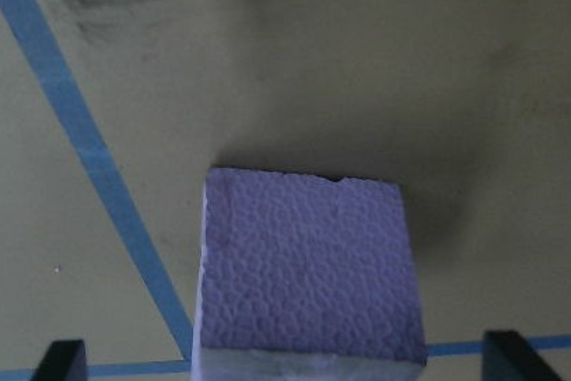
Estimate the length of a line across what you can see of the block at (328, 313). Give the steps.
Actual size: about 5.6 cm
Opposite edges: (196, 305), (421, 320)
Size in the image = sqrt((421 - 196)^2 + (320 - 305)^2) = 225 px
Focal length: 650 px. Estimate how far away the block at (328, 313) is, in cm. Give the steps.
Depth = focal length * actual size / size in the image = 650 * 5.6 / 225 = 16.2 cm
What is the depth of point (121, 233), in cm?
22.0
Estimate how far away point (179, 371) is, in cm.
28.7
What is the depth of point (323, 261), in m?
0.17
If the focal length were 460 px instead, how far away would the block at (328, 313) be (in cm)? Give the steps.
Depth = focal length * actual size / size in the image = 460 * 5.6 / 225 = 11.4 cm
